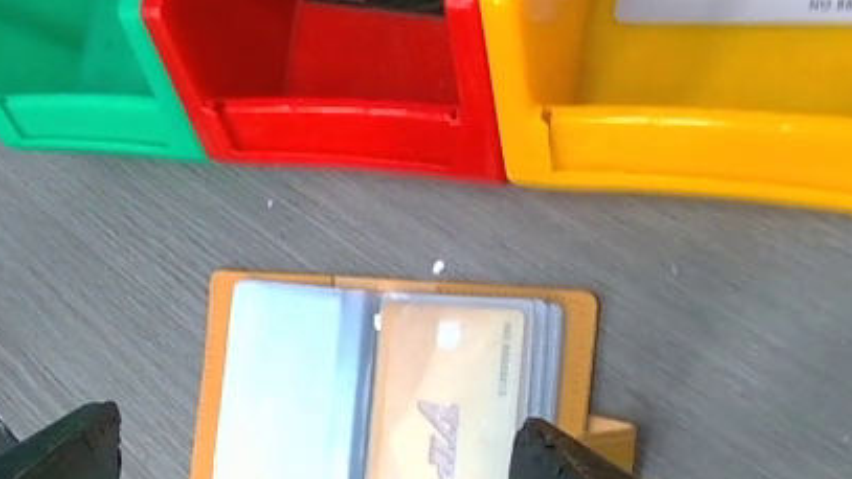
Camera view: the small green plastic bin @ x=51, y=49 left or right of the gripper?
Left.
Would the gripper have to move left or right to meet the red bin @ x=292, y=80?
Left.
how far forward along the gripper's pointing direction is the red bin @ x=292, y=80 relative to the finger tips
20.7 cm.
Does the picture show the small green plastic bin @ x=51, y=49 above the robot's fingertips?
Yes.
